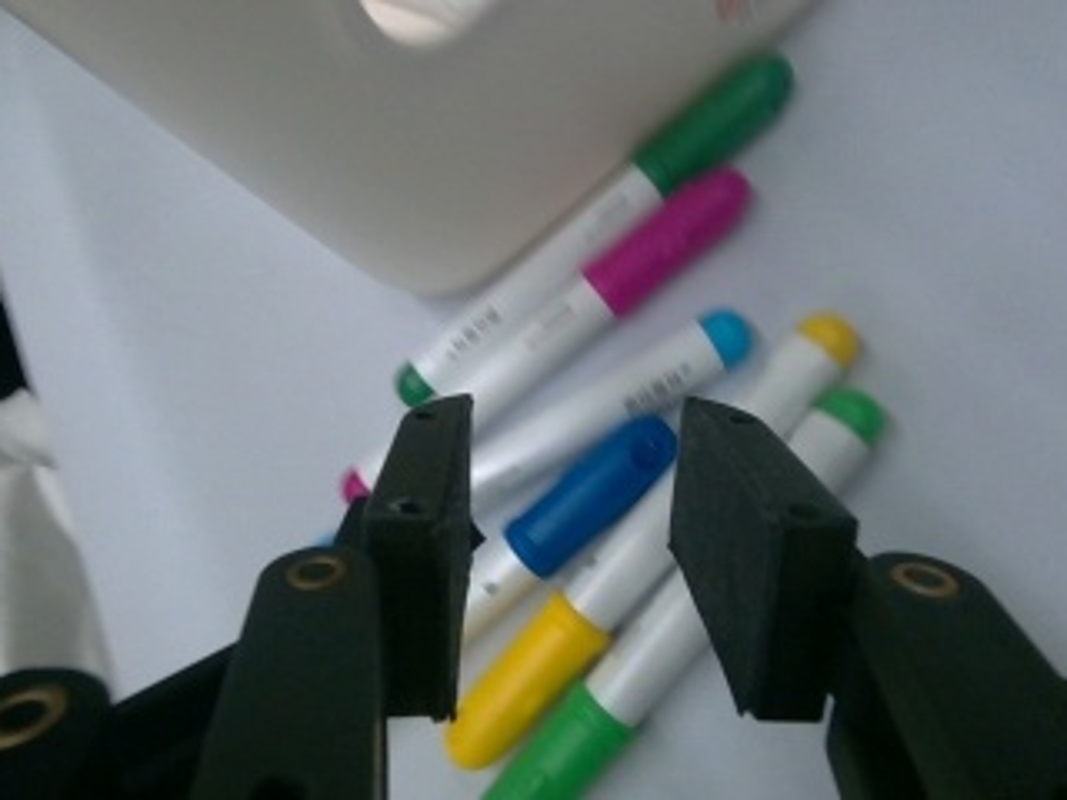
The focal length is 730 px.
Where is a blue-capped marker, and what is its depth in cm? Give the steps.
Location: (608, 478)
Endpoints: (537, 502), (579, 549)
Size in pixels = √((579 - 537)² + (549 - 502)²) = 63 px
Actual size ≈ 1.5 cm
Distance = focal length · actual size / size in pixels = 730 · 1.5 / 63 = 17.4 cm
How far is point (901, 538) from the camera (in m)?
0.16
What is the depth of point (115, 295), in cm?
28.1
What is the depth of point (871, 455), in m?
0.17
